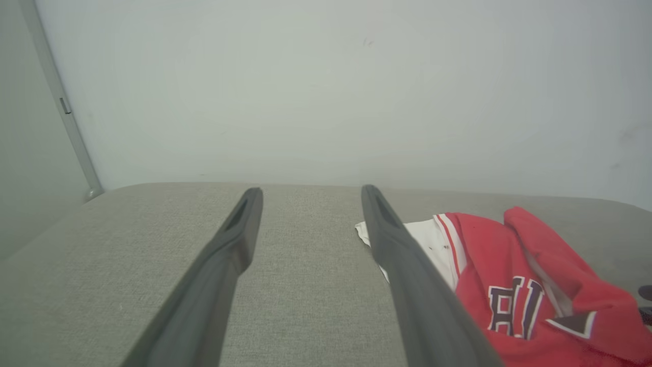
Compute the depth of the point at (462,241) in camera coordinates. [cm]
31

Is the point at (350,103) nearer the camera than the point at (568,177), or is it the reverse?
point at (350,103)

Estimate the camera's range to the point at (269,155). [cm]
60

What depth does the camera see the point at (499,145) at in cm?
61

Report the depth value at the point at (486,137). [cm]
60

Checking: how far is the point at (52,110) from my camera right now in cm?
50

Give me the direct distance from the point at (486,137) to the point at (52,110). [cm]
97

